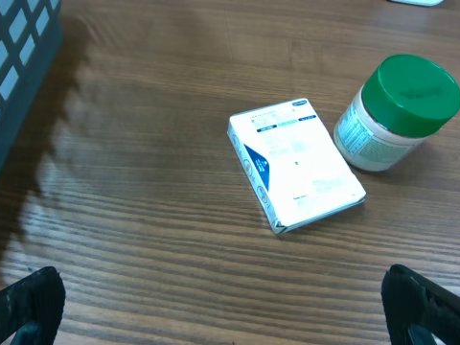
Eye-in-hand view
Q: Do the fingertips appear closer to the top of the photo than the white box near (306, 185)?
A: no
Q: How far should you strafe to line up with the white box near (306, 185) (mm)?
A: right: 66 millimetres
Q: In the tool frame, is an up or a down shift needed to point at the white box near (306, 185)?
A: down
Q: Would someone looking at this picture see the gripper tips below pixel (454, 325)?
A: no
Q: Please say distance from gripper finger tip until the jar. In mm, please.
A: approx. 207 millimetres
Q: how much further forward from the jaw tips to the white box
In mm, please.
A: approx. 152 millimetres
